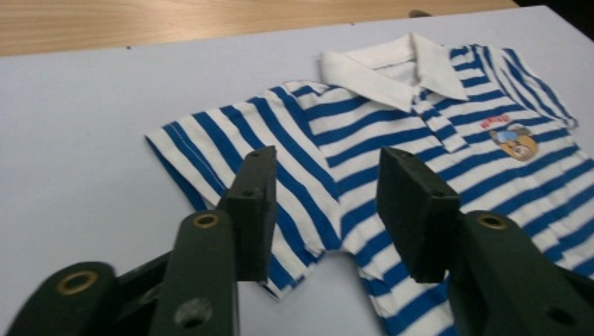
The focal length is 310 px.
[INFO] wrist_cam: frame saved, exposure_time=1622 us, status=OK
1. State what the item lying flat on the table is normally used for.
It is worn as clothing on the upper body.
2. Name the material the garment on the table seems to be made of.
Knitted fabric, probably cotton
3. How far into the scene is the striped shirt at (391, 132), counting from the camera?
22.5 cm
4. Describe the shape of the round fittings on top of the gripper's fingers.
They are small circular rings with a hole in the middle.
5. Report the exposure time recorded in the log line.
1622 us
